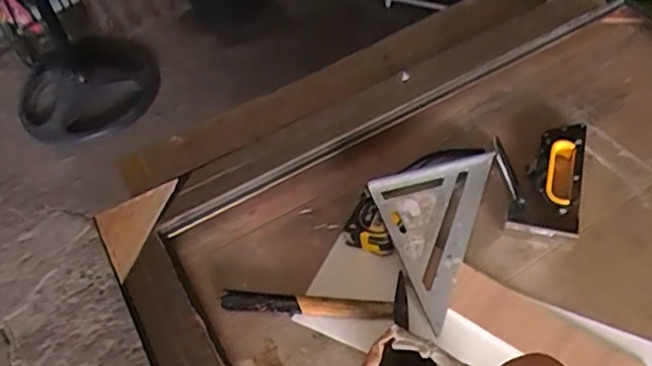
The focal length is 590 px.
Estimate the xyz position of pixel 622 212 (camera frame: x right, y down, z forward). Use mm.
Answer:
(348, 35, 700)

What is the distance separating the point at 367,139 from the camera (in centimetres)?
79.4

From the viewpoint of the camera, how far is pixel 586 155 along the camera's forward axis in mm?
751

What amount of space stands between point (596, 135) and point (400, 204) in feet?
0.967

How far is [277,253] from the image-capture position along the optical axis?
72.1 cm

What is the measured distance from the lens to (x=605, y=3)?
2.906 feet

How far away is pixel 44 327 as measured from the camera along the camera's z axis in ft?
5.249

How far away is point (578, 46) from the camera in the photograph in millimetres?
875

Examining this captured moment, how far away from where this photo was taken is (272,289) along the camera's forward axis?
2.236ft

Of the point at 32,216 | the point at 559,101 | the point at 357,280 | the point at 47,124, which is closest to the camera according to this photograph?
the point at 357,280

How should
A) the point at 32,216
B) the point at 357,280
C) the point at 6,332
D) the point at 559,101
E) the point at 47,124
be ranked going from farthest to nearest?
the point at 47,124
the point at 32,216
the point at 6,332
the point at 559,101
the point at 357,280

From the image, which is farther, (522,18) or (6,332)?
(6,332)

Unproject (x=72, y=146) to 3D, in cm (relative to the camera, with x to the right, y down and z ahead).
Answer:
(-89.9, -12.9, 209.1)

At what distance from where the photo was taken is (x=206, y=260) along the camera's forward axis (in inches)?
28.03

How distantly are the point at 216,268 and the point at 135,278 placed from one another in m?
0.091

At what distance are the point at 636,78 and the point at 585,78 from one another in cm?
7.0

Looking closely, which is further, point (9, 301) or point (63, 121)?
point (63, 121)

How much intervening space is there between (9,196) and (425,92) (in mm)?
1607

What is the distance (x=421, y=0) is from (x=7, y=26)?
1.655 meters

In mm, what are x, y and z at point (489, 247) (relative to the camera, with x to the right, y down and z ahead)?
(189, 75, 687)

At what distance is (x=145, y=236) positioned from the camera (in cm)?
70.4

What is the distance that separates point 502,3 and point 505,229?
1.410 ft
